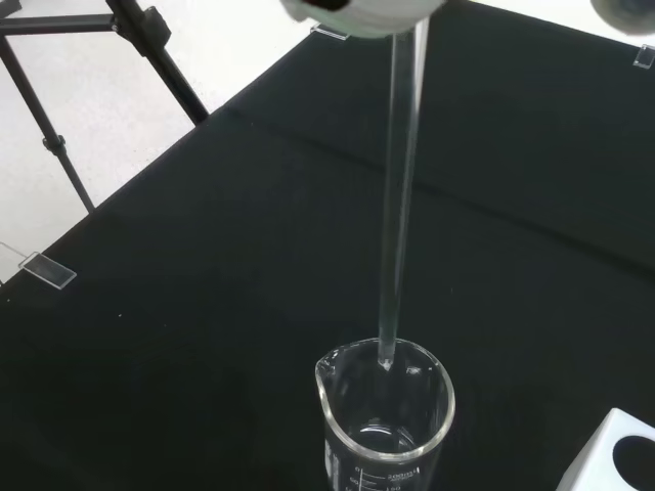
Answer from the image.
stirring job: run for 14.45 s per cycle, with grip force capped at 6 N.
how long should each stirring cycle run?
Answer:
14.45 s
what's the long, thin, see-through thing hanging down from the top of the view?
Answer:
it looks like a clear glass stirring rod.
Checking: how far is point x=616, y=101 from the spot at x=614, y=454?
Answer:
45.8cm.
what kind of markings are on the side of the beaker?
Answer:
it has white printed graduation lines and numbers.
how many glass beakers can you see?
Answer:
there is one glass beaker.
